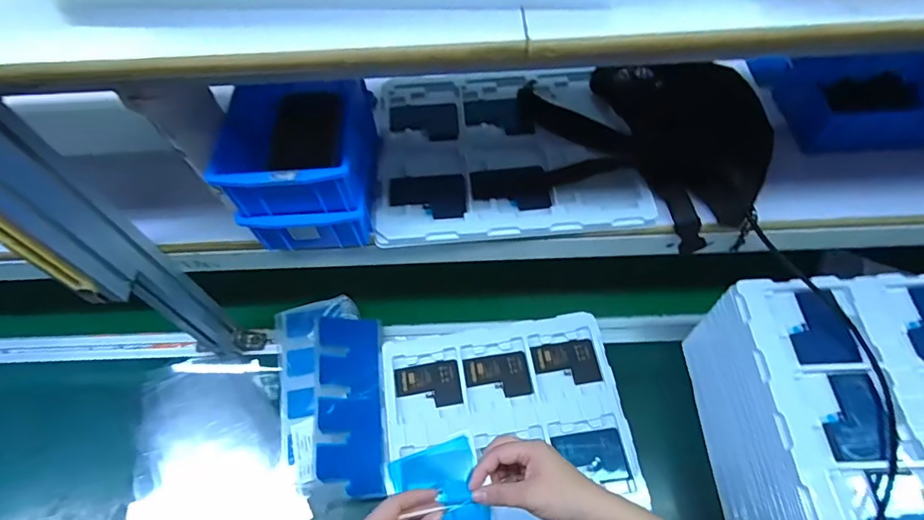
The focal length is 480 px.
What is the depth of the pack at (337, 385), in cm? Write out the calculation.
Opposite edges: (342, 295), (351, 498)
Physical size ≈ 28.4 cm
Size in pixels = √((351 − 342)² + (498 − 295)²) = 203 px
Depth = focal length × physical size ÷ size in pixels = 480 × 28.4 ÷ 203 = 67.2 cm
